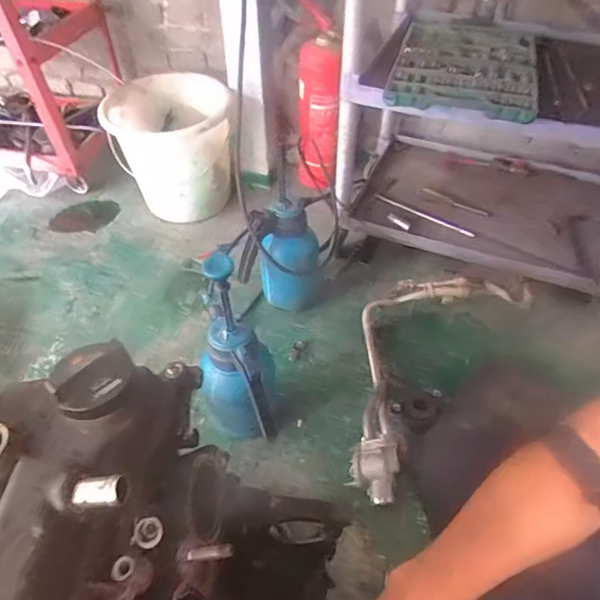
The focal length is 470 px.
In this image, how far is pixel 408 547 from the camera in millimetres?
787

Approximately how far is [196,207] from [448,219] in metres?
0.679

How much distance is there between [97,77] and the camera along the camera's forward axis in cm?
148.6

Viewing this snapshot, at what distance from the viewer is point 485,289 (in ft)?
3.389

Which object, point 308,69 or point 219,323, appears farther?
point 308,69

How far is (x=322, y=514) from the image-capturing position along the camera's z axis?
515mm

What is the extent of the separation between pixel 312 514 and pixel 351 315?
0.664 m

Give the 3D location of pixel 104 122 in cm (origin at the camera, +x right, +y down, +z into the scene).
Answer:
(-46.8, -42.5, 113.0)

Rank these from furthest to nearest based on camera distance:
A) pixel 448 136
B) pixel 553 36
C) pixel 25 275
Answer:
pixel 448 136
pixel 25 275
pixel 553 36

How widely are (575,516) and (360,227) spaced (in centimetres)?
88.1

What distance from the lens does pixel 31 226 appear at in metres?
1.341

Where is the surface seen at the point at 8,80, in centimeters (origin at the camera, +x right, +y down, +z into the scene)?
(-96.1, -72.3, 155.3)

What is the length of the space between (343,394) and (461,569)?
61.6 cm

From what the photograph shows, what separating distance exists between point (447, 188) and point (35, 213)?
3.805ft

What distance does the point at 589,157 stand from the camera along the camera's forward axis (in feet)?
4.046

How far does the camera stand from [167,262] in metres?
1.235

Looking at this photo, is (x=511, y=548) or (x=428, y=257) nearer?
(x=511, y=548)

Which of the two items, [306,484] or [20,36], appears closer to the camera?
[306,484]

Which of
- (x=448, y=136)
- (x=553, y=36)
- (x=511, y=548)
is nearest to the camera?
(x=511, y=548)

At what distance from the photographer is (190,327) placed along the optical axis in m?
1.114

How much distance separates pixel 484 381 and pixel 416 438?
192mm

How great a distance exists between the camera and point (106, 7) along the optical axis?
4.251ft

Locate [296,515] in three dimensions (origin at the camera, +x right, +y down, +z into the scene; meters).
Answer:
(-0.004, 0.232, 0.507)
